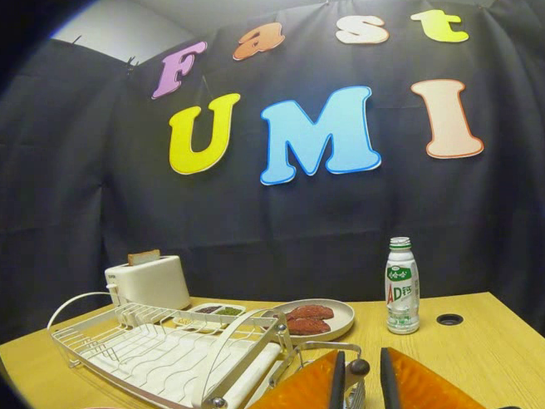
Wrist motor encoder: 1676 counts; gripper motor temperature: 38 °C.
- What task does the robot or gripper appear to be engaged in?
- Tabletop kitchen object manipulation
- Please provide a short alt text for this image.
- A gripper faces a wooden table with a dish rack, a toaster, a plate of food and a bottle, before a dark curtain with colorful letters.
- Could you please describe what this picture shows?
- The picture shows a wooden table holding a white dish rack, a toaster with bread in it, a plate of reddish-brown food and a white and green bottle, with orange gripper fingers in the foreground and large colorful letters on a dark curtain behind.
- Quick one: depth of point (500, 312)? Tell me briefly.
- Roughly 14.1in from the viewpoint.
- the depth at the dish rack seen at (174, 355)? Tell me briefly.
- The dish rack seen at (174, 355) sits about 15.4in away.
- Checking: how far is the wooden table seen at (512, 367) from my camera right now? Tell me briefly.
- Roughly 7.2in from the viewpoint.
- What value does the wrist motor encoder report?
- The wrist motor encoder reports 1676 counts.
